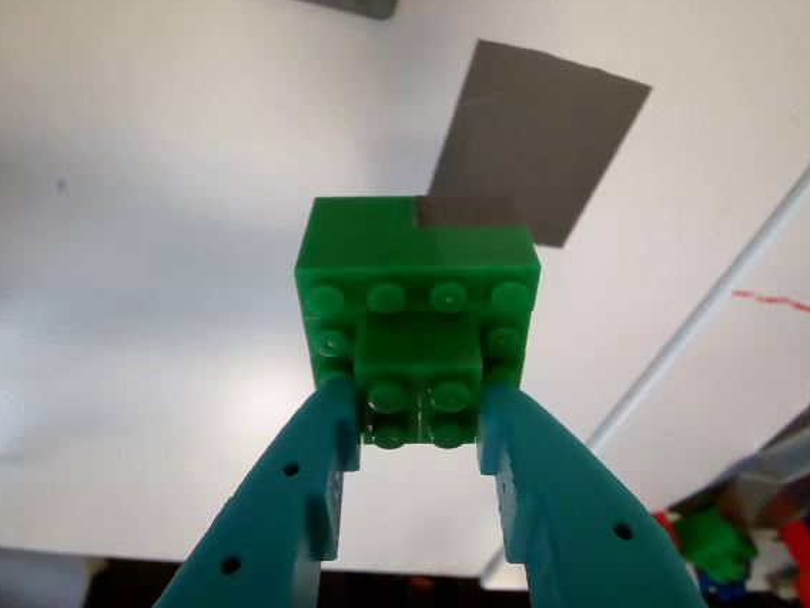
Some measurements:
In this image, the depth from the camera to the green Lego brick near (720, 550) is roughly 244 mm.
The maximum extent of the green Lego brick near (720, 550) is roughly 42 mm.
